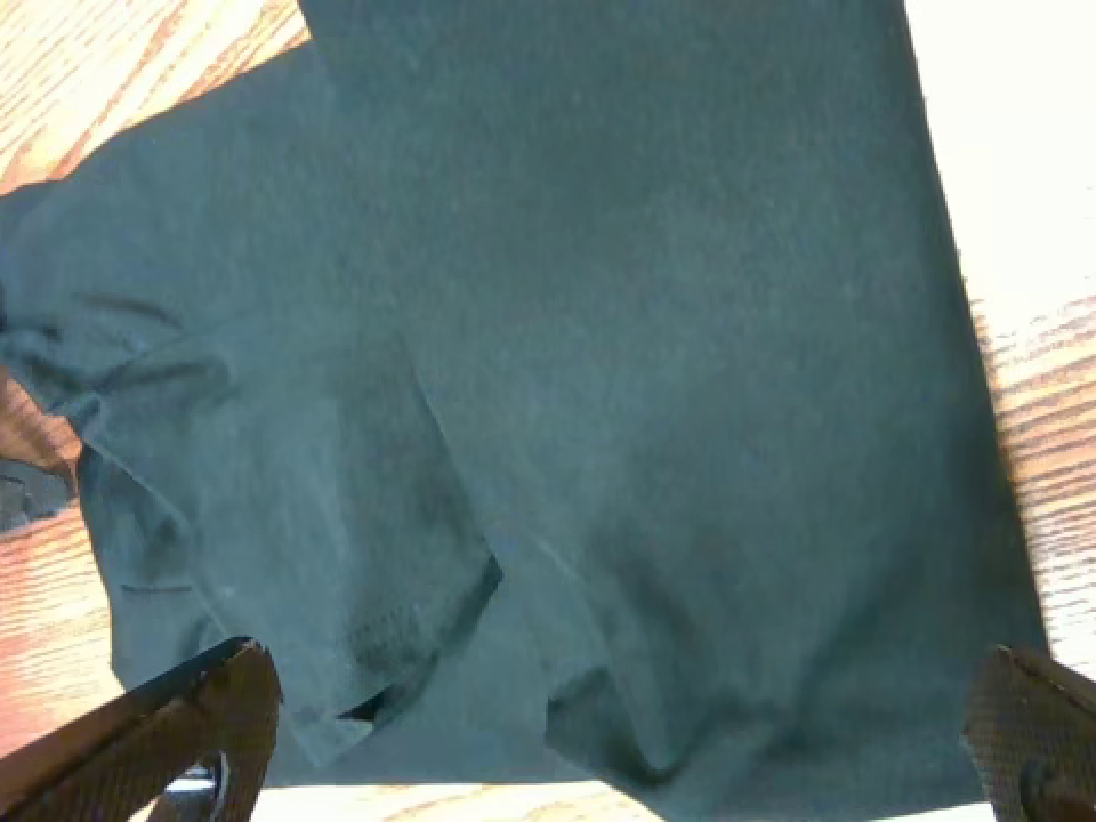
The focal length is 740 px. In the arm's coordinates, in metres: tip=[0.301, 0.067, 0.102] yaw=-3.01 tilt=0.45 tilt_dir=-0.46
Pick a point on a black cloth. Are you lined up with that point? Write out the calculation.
Black cloth: pixel (482, 323)
Going straight down, the gripper lands at: (780, 470)
Error right in the picture ~ -0.092 m
Error up in the picture ~ 0.035 m
Picture right, in the arm's axes = (cos(yaw), sin(yaw)) = (cos(-3.01), sin(-3.01)) = (-0.991, -0.131)
Picture up, in the arm's axes = (-sin(yaw), cos(yaw)) = (0.131, -0.991)
Move = error right * picture right + error up * picture up = -0.092 * (-0.991, -0.131) + 0.035 * (0.131, -0.991) = (0.096, -0.023) m
New position = tip + move = (0.301, 0.067) + (0.096, -0.023) = (0.397, 0.044) m
Distance to move = sqrt(0.096**2 + (-0.023)**2) = 0.099 m
Lined up (within 0.02 m)? 0.099 >= 0.02, so no
